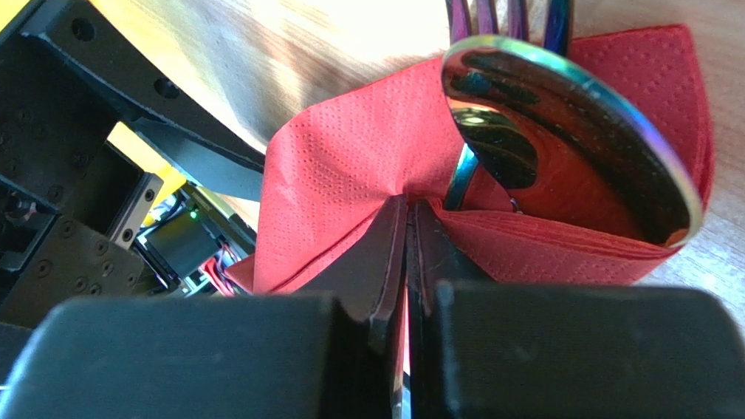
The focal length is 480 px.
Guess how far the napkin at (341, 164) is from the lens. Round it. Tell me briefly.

Roughly 13 cm from the viewpoint.

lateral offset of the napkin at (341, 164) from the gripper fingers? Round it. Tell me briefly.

Close to 2 cm left.

